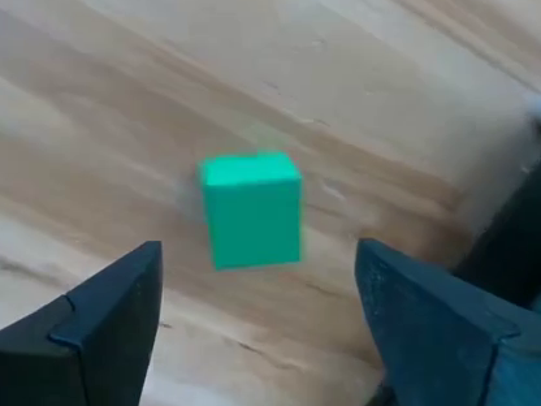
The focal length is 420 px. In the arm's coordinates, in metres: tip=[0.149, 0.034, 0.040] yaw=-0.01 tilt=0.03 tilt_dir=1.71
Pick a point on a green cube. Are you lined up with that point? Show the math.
Green cube: at (251, 184)
Spot straight below the gripper: (255, 213)
Offset right in the image ≈ -0.002 m
Offset up in the image ≈ 0.010 m
Image right, in the arm's axes = (cos(yaw), sin(yaw)) = (cos(-0.01), sin(-0.01)) = (1.000, -0.010)
Image up, in the arm's axes = (-sin(yaw), cos(yaw)) = (0.010, 1.000)
Move = offset right * image right + offset up * image up = -0.002 * (1.000, -0.010) + 0.010 * (0.010, 1.000) = (-0.002, 0.010) m
Target = tip + move = (0.149, 0.034) + (-0.002, 0.010) = (0.147, 0.044) m
Distance to move = sqrt((-0.002)^2 + 0.010^2) = 0.010 m
Lined up (within 0.02 m)? 0.010 < 0.02, so yes
